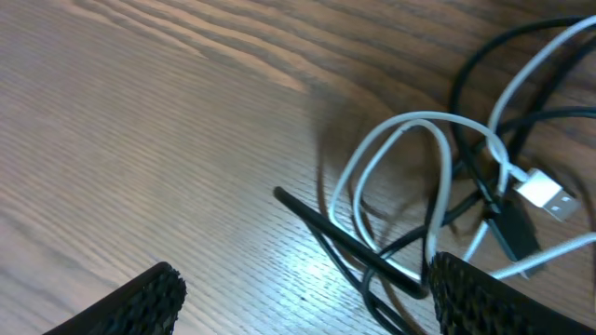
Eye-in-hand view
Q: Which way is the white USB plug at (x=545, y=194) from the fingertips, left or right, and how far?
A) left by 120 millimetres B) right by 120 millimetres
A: B
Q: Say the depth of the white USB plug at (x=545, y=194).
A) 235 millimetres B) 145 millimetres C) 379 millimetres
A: B
